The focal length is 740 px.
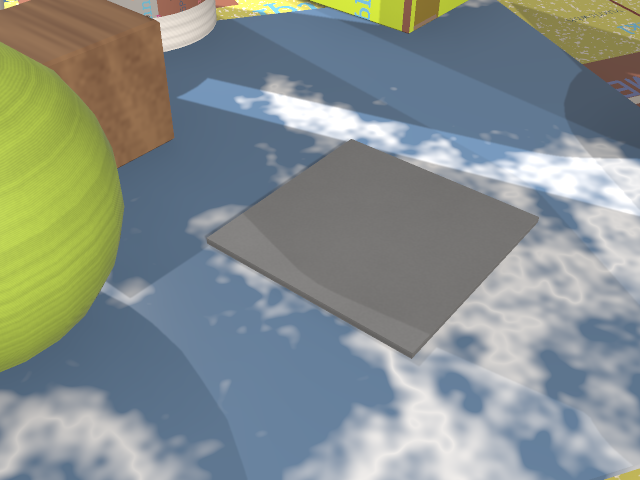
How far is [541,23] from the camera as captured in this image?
34.2 cm

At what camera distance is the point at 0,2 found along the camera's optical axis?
1.064ft

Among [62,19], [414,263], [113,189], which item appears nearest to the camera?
[113,189]

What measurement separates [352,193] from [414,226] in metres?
0.024

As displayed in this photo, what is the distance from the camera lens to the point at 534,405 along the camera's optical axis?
0.557 ft

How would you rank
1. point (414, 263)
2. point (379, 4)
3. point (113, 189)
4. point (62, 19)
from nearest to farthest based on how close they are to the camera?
1. point (113, 189)
2. point (414, 263)
3. point (62, 19)
4. point (379, 4)

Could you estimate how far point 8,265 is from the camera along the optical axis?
138 millimetres

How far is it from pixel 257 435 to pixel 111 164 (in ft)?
0.222

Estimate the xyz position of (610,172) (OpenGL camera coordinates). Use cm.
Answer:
(9.5, 2.2, -24.4)

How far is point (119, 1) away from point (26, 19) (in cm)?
7.1

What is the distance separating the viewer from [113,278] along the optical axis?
20.1 cm

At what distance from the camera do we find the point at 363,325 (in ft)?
0.609

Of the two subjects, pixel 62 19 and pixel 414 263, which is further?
pixel 62 19

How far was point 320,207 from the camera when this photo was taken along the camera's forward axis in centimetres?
22.4

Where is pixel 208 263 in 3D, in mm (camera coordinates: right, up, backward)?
(-31, -7, -206)

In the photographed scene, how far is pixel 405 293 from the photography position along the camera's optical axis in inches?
7.67

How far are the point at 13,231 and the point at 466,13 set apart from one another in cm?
26.3

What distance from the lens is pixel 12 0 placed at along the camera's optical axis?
0.354 m

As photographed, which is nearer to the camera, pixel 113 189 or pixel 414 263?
pixel 113 189

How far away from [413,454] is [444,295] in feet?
0.160

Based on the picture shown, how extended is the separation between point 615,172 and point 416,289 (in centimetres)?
9.3

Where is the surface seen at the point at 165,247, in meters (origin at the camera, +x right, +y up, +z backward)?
(-0.044, -0.002, -0.211)

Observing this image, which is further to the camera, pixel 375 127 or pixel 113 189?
pixel 375 127
